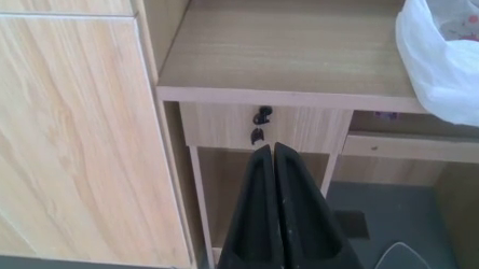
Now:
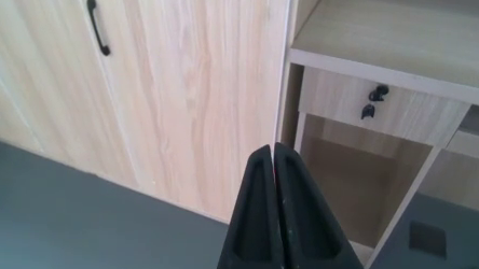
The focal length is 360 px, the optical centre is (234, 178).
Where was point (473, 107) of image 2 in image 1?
[355, 112]
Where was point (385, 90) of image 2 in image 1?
[269, 111]
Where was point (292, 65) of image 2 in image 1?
[165, 102]
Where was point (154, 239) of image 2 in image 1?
out of view
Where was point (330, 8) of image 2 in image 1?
[194, 28]
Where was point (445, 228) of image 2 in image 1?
[362, 209]
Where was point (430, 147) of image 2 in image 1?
[328, 155]
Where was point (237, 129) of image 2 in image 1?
[128, 177]
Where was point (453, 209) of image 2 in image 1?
[366, 188]
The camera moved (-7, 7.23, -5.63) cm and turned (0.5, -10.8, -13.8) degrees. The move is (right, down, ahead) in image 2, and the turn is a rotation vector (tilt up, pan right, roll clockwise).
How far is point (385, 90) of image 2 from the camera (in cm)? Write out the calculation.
In image 1: (269, 111)
Lens distortion: small
Without the rotation = (269, 111) rotated by (-0.5, 10.8, 13.8) degrees = (354, 131)
Shift in y = 131 - 90 = 41 px
Pixels from centre = 131 - 178 = -47 px
Depth = (focal length × move down - pixels from centre × move ahead) / shift = (360 × 7.23 - (-47) × (-5.63)) / 41 = (2602.8 - 264.61) / 41 = 2338.19 / 41 = 57.0 cm
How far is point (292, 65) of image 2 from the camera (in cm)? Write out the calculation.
In image 1: (165, 102)
Lens distortion: small
Without the rotation = (165, 102) rotated by (-0.5, 10.8, 13.8) degrees = (252, 100)
Shift in x = 252 - 292 = -40 px
Pixels from centre = 252 - 234 = 18 px
Depth = (focal length × move right - pixels from centre × move ahead) / shift = (360 × (-7) - 18 × (-5.63)) / (-40) = (-2520 - (-101.34)) / (-40) = -2418.66 / (-40) = 60.5 cm
